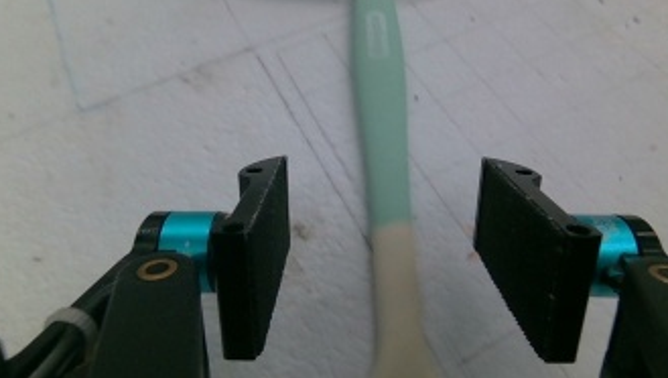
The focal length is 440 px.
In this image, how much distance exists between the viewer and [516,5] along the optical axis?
17.1 cm

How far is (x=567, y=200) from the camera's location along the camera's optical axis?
0.419ft

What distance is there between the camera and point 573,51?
15.8cm

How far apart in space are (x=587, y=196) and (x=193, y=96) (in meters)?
0.130

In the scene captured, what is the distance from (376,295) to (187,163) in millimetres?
71

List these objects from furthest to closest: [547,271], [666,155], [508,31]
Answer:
[508,31], [666,155], [547,271]

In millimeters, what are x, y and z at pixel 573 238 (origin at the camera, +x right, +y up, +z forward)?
(37, -8, 67)

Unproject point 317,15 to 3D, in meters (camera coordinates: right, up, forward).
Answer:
(-0.006, 0.069, 0.171)

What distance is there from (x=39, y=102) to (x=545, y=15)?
0.623 ft

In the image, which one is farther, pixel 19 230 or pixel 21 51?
pixel 21 51

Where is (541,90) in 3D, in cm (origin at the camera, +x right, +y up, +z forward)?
(7.1, 3.4, 14.9)

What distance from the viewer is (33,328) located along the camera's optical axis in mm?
115

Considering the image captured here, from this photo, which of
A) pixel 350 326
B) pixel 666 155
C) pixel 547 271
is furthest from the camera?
pixel 666 155

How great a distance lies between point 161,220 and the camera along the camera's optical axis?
0.268 ft

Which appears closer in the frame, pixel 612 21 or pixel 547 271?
pixel 547 271

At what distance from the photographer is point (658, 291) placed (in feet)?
0.199

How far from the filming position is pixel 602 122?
0.141 m

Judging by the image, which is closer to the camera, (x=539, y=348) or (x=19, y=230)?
(x=539, y=348)

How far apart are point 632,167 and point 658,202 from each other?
12 mm

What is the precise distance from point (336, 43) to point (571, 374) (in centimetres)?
12.7

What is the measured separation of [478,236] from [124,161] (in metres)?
0.108

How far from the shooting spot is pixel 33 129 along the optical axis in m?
0.147

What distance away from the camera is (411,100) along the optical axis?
14.9 centimetres
